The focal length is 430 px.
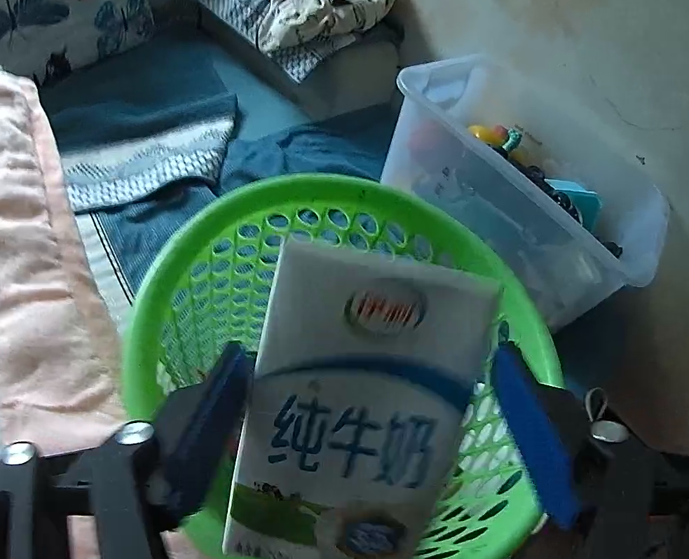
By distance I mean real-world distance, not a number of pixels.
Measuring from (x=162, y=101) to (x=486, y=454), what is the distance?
846 mm

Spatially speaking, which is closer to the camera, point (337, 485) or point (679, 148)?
point (337, 485)

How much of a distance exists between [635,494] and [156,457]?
0.297ft

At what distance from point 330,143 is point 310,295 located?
2.464 ft

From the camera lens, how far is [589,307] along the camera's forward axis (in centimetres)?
54.0

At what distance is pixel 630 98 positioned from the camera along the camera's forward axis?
0.58 m

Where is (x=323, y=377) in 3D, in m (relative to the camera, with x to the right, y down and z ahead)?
(-0.006, 0.026, 0.112)

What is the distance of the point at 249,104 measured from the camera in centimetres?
83.4

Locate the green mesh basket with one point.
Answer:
(172, 294)

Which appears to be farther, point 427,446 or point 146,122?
point 146,122

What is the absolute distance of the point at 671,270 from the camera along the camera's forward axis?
65.5 cm

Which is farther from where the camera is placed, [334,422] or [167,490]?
[334,422]

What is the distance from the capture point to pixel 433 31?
31.17 inches

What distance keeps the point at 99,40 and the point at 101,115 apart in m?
0.28

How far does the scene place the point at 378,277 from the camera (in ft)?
0.36

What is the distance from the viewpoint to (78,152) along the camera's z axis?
654 mm

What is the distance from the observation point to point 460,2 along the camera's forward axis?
28.03 inches

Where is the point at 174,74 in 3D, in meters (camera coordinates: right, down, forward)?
(-0.395, -0.454, 0.846)
